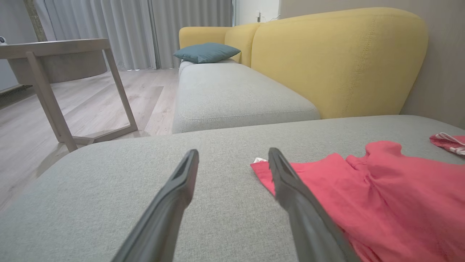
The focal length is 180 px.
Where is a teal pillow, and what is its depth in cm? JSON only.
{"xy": [209, 52], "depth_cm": 157.9}
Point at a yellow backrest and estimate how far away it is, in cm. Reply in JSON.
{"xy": [344, 55], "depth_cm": 60.5}
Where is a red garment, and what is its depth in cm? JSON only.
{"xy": [389, 195], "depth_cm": 15.8}
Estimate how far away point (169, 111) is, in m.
1.520
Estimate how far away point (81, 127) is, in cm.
125.7
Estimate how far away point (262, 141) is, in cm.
37.5
